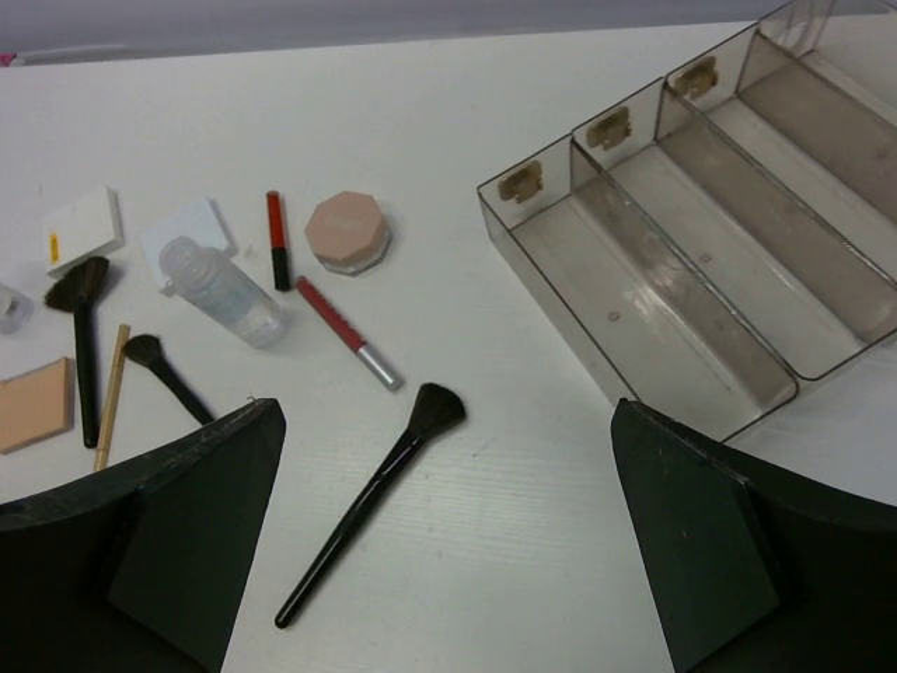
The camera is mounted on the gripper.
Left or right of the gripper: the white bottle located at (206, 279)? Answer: I'd say left.
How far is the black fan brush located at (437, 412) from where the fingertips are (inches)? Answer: Around 9.3 inches to the black fan brush located at (437, 412).
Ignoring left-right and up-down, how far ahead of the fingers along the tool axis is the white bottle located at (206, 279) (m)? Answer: About 0.182 metres along the axis.
